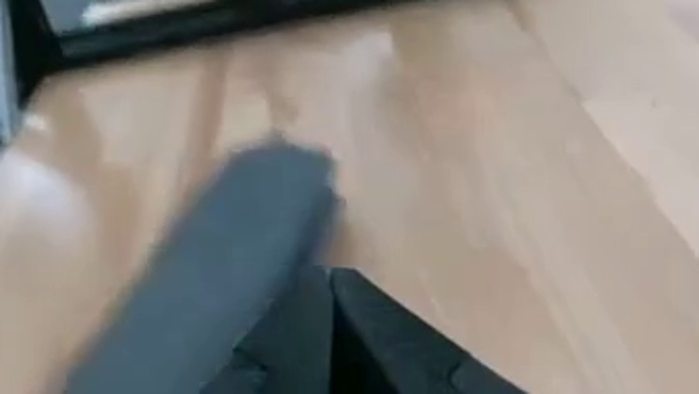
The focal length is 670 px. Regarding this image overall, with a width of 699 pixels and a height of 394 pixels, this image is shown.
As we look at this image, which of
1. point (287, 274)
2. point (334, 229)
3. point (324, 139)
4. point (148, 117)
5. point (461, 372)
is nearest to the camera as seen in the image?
point (461, 372)

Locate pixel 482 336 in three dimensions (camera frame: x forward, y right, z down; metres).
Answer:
(0.301, 0.056, 0.060)

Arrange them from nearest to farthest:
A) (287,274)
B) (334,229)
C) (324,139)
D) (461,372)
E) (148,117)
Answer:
(461,372) < (287,274) < (334,229) < (324,139) < (148,117)

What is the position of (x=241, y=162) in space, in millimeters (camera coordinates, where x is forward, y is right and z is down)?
(359, -59, -18)

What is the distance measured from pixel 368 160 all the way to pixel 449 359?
13.71 inches

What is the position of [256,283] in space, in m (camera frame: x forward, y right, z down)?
(0.302, -0.043, 0.039)

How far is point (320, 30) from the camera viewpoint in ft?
1.94

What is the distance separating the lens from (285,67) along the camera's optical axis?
54.6 centimetres

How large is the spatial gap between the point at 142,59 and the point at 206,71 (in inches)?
3.34

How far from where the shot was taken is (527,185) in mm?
378

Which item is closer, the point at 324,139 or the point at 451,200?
the point at 451,200

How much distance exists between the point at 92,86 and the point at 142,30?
0.08m

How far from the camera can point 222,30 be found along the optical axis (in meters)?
0.60

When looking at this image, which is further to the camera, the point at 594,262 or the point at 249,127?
the point at 249,127

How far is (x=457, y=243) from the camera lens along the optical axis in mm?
350

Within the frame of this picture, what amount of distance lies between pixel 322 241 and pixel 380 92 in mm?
165

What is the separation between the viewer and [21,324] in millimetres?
347

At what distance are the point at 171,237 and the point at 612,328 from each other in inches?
7.93

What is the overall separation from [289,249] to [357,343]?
0.801 ft

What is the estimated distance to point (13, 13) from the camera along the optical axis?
0.56 meters

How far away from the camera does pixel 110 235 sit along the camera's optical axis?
1.311 feet

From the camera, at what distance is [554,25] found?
52.3 cm

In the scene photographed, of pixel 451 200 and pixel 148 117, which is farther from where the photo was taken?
pixel 148 117
